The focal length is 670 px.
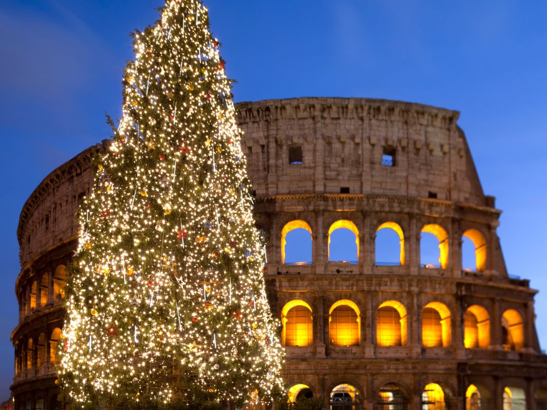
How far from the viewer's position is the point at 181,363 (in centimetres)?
1782

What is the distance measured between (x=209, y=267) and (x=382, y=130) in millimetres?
18295

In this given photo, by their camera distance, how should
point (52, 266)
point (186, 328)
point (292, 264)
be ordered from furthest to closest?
point (52, 266) → point (292, 264) → point (186, 328)

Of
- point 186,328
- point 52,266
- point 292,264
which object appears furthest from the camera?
point 52,266

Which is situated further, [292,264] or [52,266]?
[52,266]

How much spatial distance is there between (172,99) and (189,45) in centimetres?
185

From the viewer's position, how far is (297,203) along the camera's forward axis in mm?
33880

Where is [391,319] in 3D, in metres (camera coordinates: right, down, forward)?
(6.08, 5.91, 34.37)

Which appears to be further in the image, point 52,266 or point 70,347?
point 52,266

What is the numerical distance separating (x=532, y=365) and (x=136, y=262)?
24637mm

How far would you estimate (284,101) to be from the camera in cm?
3488

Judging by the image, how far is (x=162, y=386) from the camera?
64.3 feet

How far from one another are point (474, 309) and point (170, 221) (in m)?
22.4

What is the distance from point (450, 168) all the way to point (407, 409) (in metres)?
12.7

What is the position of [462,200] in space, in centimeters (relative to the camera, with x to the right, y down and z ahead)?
(1010, -26, 3573)

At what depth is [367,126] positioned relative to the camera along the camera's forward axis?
114ft

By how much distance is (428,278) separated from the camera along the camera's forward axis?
33346mm

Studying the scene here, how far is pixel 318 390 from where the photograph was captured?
31.5 meters

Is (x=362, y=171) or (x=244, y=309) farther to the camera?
(x=362, y=171)

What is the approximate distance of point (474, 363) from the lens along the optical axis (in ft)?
108

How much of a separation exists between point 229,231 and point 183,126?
328 cm

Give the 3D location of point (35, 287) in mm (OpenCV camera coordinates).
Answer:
(-15831, 5498, 44184)

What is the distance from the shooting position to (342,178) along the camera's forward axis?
34203 mm
